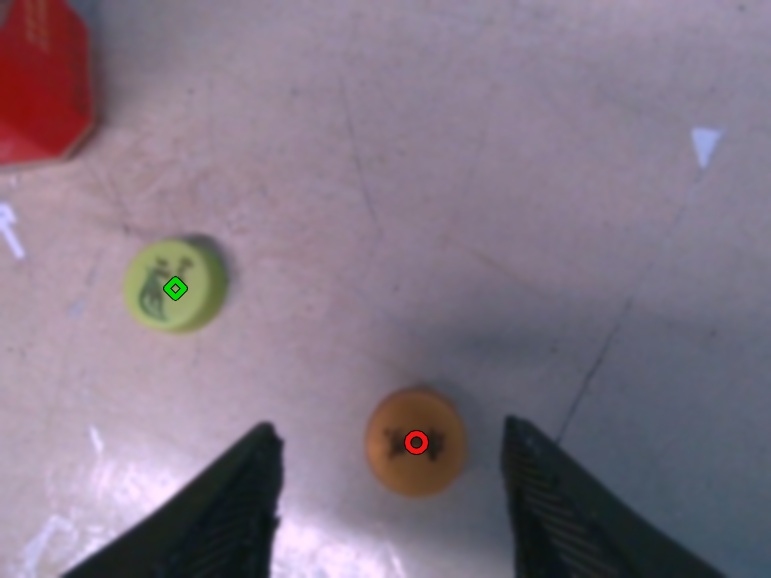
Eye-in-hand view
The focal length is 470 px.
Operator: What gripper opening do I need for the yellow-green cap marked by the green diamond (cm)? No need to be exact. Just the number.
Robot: 3
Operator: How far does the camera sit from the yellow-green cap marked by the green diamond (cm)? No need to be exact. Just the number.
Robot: 15
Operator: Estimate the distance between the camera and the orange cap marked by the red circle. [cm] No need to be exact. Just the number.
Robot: 13
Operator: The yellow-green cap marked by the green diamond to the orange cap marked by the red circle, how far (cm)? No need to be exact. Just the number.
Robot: 9
